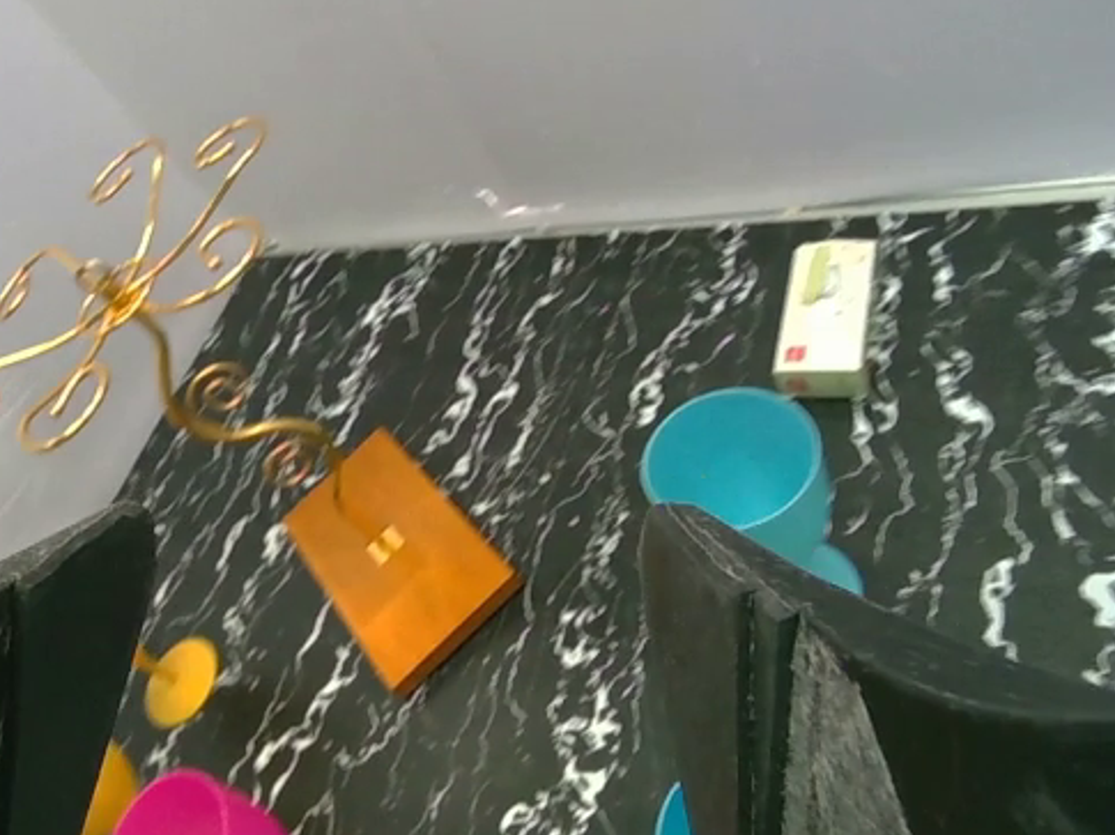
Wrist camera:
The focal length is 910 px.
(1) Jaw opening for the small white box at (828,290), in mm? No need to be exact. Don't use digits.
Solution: Fifty-five millimetres.
